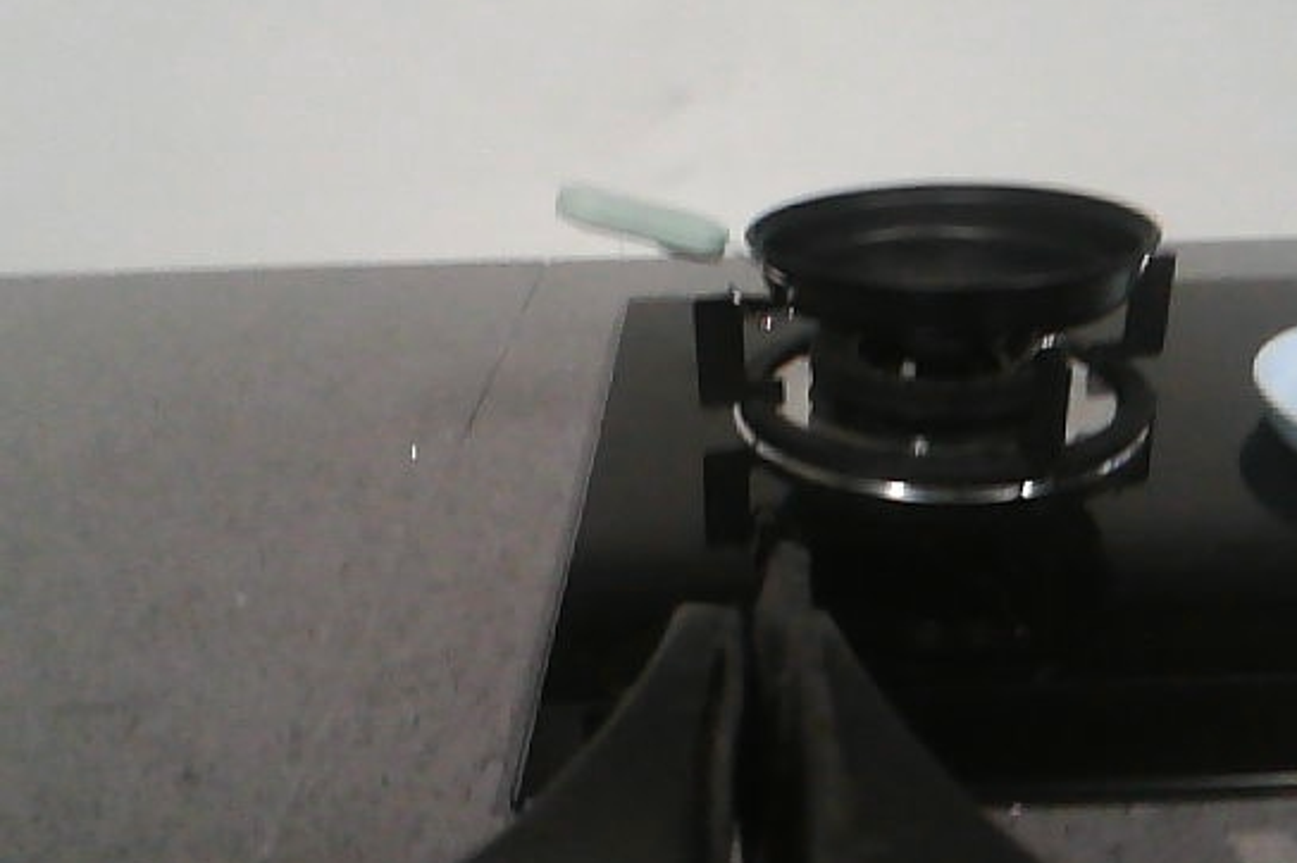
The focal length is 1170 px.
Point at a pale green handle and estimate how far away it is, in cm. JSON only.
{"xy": [680, 232], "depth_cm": 42.3}
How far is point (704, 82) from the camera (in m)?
0.71
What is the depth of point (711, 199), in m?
0.74
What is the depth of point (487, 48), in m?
0.70
